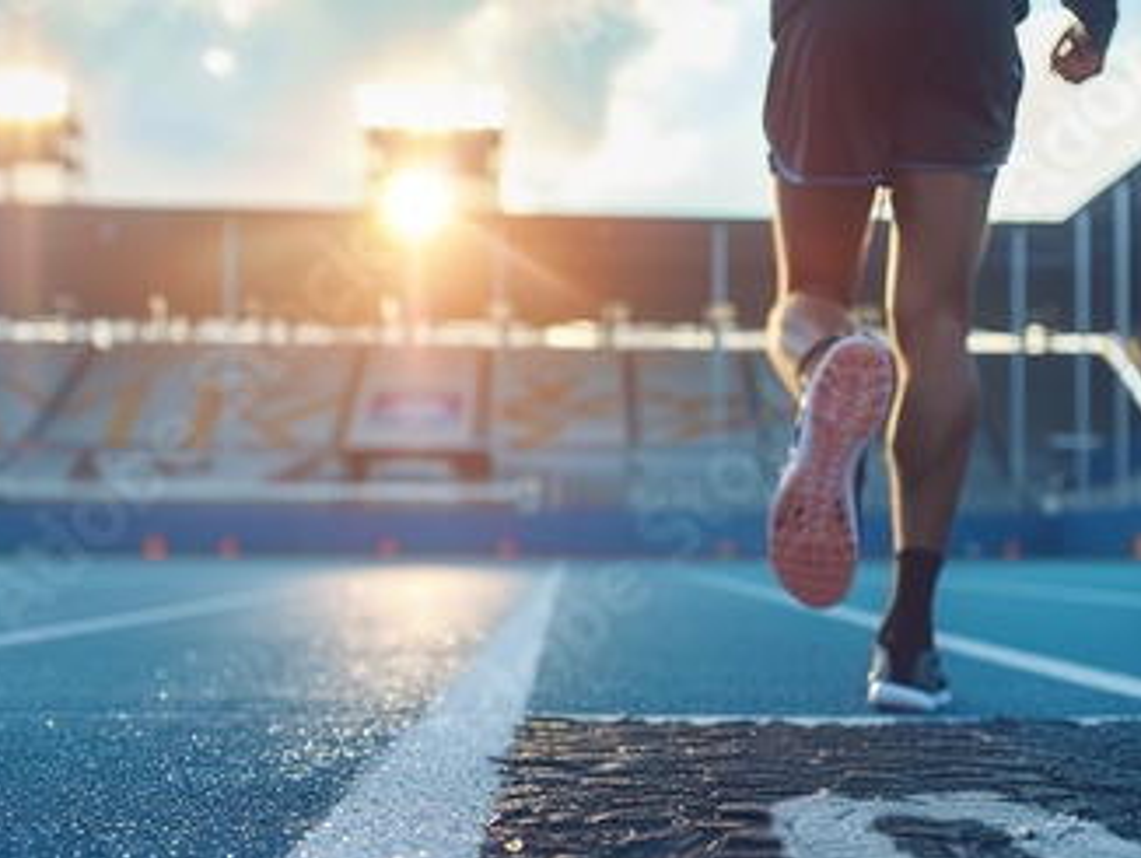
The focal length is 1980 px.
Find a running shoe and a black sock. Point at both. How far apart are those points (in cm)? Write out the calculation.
Running shoe: pixel (827, 471), depth ≈ 204.5 cm
Black sock: pixel (911, 604), depth ≈ 204.4 cm
Gap across the image ≈ 16.3 cm
Depth gap = 204.5 - 204.4 = 0.1 cm
Straight-line distance = sqrt(gap across the image^2 + depth gap^2) = sqrt(16.3^2 + 0.1^2) = 16.3 cm
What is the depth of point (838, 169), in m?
2.08
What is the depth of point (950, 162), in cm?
205.7
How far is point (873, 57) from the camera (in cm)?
203.9
